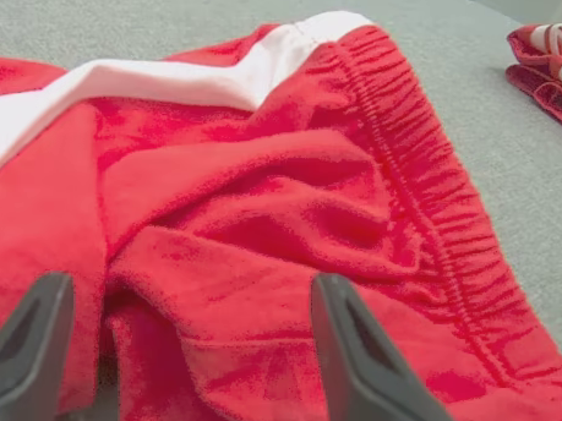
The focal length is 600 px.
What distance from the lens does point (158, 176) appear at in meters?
0.137

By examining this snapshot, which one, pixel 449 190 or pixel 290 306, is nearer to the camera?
pixel 290 306

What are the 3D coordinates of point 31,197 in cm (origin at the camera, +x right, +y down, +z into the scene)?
(-5.4, -0.3, 12.5)

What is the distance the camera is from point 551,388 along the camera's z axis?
0.151 m

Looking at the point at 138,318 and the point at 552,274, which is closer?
the point at 138,318

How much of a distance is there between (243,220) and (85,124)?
4.9 centimetres

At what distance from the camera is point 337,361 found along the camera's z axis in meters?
0.087

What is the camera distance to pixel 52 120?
148mm

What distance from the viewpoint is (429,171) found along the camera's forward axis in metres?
0.172

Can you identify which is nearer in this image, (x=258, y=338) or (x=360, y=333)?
(x=360, y=333)

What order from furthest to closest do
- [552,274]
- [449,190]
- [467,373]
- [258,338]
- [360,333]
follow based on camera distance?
[552,274] > [449,190] > [467,373] > [258,338] > [360,333]

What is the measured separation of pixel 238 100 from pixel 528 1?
2.472m

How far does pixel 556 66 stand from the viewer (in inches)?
16.24

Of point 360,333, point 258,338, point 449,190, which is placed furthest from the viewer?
point 449,190

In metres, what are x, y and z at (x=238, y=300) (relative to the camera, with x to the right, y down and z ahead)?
(-0.009, 0.018, 0.121)

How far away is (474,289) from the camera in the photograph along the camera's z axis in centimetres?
16.3

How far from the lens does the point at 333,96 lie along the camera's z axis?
0.173 meters

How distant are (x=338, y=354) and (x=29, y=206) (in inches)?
2.91

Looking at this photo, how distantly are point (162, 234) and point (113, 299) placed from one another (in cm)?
2.0

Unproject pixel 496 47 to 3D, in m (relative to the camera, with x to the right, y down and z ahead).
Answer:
(0.164, -0.126, 0.511)

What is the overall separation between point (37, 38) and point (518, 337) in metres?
0.239

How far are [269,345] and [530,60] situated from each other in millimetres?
366

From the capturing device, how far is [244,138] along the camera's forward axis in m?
0.168
